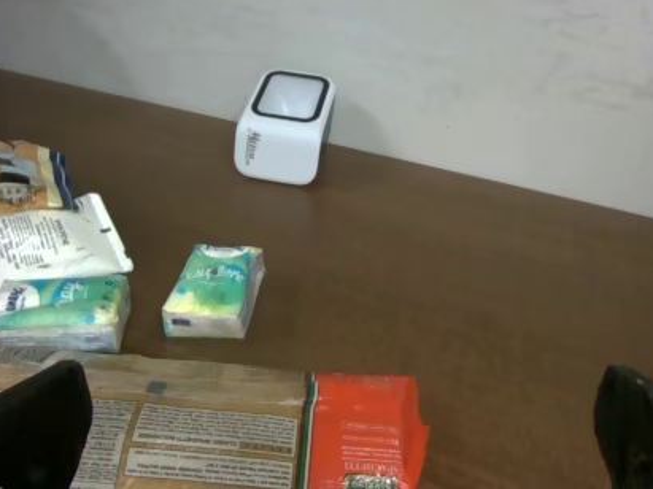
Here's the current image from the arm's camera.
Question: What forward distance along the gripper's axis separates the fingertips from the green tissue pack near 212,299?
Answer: 0.204 m

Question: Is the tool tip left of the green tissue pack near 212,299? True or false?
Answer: False

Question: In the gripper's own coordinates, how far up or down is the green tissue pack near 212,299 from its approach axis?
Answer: Down by 0.125 m

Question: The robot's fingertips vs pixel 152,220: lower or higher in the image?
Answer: Lower

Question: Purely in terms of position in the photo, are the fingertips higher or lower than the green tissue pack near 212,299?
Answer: Lower

